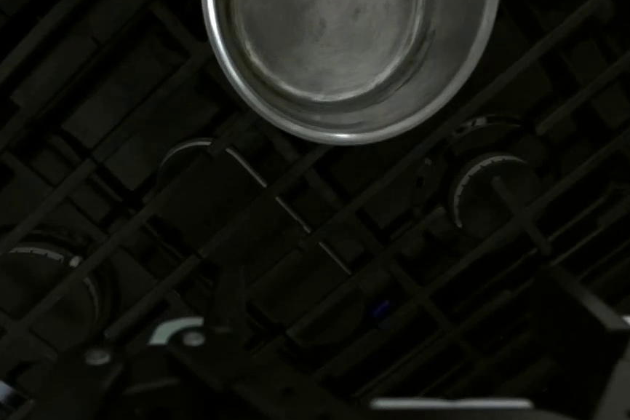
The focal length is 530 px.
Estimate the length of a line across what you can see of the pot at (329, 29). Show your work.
Physical span ≈ 14.7 cm
Edge pixels: (214, 50), (483, 50)
Span in pixels = 483 - 214 = 269 px
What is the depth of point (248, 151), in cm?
41.4
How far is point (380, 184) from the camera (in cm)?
41.8
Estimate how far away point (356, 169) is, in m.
0.432
